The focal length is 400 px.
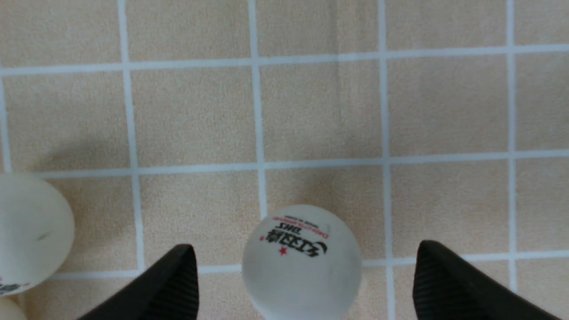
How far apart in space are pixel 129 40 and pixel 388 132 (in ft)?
0.334

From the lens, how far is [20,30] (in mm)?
148

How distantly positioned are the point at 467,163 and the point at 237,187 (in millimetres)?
88

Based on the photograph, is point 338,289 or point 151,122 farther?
point 151,122

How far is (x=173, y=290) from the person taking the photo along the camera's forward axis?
0.098 m

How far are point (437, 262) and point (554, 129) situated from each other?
90 millimetres

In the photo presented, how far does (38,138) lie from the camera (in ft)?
0.495

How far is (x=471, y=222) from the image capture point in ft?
0.510

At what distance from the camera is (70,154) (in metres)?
0.152

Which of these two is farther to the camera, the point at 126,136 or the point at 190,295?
the point at 126,136

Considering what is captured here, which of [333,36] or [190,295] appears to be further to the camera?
[333,36]

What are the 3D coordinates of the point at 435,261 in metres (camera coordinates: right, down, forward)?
(0.036, 0.024, 0.103)

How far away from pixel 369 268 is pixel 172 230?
7.7cm

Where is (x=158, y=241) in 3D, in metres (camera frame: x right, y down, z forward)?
(-0.051, 0.028, 0.155)

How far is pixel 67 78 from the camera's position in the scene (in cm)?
14.9

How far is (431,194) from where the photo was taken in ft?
0.507

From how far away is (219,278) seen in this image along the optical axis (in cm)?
15.6

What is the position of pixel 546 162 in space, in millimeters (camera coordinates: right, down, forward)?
(96, -2, 154)

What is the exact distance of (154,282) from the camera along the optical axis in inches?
3.64

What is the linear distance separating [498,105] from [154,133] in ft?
0.423

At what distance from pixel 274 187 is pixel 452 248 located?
0.073 m
